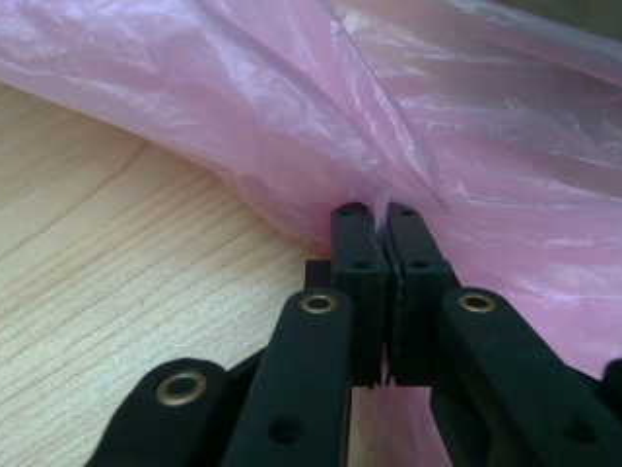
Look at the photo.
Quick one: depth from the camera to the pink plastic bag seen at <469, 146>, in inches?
4.2
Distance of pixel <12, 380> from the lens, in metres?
0.107
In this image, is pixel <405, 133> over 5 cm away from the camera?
Yes.
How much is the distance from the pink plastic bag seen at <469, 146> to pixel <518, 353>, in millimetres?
62
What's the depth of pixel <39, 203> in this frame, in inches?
5.3
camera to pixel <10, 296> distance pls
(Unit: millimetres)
119
